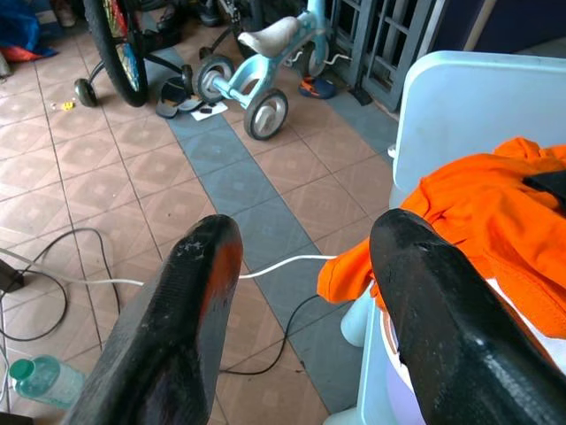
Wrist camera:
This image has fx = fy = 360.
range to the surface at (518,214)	21 cm
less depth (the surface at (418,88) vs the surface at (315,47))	the surface at (418,88)
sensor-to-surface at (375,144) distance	119 cm
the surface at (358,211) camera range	104 cm
